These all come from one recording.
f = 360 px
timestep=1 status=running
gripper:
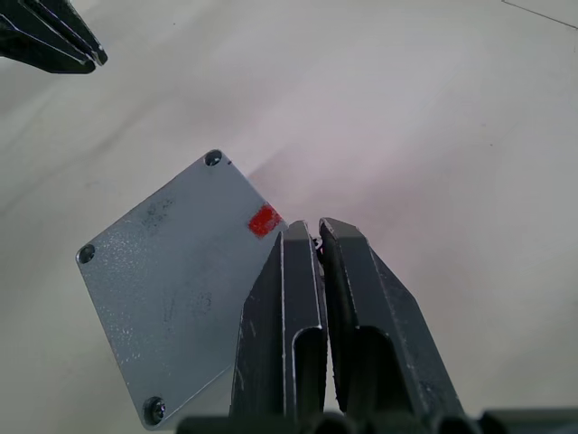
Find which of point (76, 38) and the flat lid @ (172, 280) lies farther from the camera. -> point (76, 38)
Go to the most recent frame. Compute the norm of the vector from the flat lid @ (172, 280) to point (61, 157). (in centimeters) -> about 18.9 cm
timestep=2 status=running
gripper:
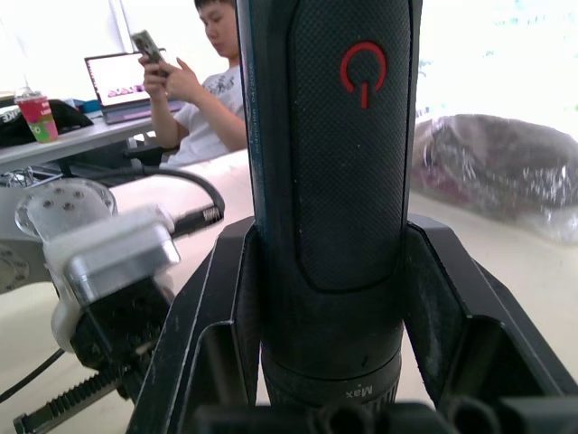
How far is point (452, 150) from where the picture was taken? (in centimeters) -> about 45.2 cm
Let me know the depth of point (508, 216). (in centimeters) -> about 40.8 cm
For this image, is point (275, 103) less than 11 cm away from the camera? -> yes
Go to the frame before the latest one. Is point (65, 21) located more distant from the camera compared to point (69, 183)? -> no
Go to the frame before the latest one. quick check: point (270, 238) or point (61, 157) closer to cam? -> point (270, 238)
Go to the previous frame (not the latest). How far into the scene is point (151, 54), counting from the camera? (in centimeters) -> about 27.9 cm
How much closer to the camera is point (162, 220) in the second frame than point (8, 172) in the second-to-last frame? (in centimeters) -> 9.0 cm
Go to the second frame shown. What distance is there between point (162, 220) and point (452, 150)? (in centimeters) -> about 40.2 cm
